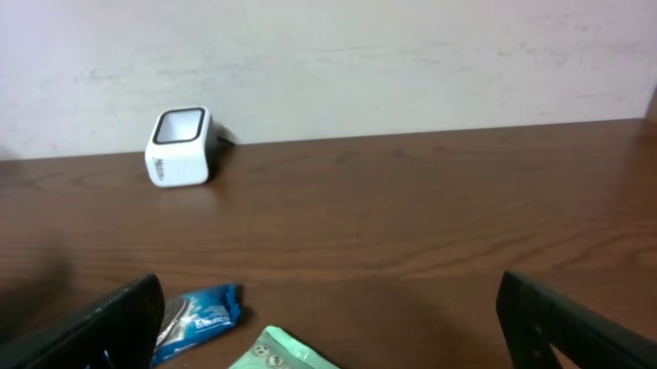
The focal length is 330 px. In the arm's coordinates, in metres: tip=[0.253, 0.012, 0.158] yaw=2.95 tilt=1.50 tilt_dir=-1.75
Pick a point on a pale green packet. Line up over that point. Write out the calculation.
Pale green packet: at (279, 353)
Spot straight below the gripper: below the picture
Offset right in the picture ≈ -0.050 m
Offset up in the picture ≈ 0.088 m
Picture right, in the arm's axes = (cos(yaw), sin(yaw)) = (cos(2.95), sin(2.95)) = (-0.982, 0.190)
Picture up, in the arm's axes = (-sin(yaw), cos(yaw)) = (-0.190, -0.982)
Move = offset right * picture right + offset up * picture up = -0.050 * (-0.982, 0.190) + 0.088 * (-0.190, -0.982) = (0.032, -0.096) m
Target = tip + move = (0.253, 0.012) + (0.032, -0.096) = (0.285, -0.084) m
Length of the move = sqrt(0.032^2 + (-0.096)^2) = 0.101 m
Already lined up (within 0.02 m)? 0.101 >= 0.02, so no
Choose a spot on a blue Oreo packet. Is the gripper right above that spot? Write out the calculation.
Blue Oreo packet: at (201, 313)
Spot straight below the gripper: below the picture
Offset right in the picture ≈ -0.114 m
Offset up in the picture ≈ 0.116 m
Picture right, in the arm's axes = (cos(yaw), sin(yaw)) = (cos(2.95), sin(2.95)) = (-0.982, 0.190)
Picture up, in the arm's axes = (-sin(yaw), cos(yaw)) = (-0.190, -0.982)
Move = offset right * picture right + offset up * picture up = -0.114 * (-0.982, 0.190) + 0.116 * (-0.190, -0.982) = (0.090, -0.136) m
Target = tip + move = (0.253, 0.012) + (0.090, -0.136) = (0.343, -0.124) m
Length of the move = sqrt(0.090^2 + (-0.136)^2) = 0.163 m
Lined up (within 0.02 m)? 0.163 >= 0.02, so no
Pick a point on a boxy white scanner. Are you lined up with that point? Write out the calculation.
Boxy white scanner: at (181, 148)
Spot straight below the gripper: below the picture
Offset right in the picture ≈ -0.224 m
Offset up in the picture ≈ 0.378 m
Picture right, in the arm's axes = (cos(yaw), sin(yaw)) = (cos(2.95), sin(2.95)) = (-0.982, 0.190)
Picture up, in the arm's axes = (-sin(yaw), cos(yaw)) = (-0.190, -0.982)
Move = offset right * picture right + offset up * picture up = -0.224 * (-0.982, 0.190) + 0.378 * (-0.190, -0.982) = (0.148, -0.414) m
Target = tip + move = (0.253, 0.012) + (0.148, -0.414) = (0.401, -0.402) m
Length of the move = sqrt(0.148^2 + (-0.414)^2) = 0.440 m
Lined up (within 0.02 m)? 0.440 >= 0.02, so no
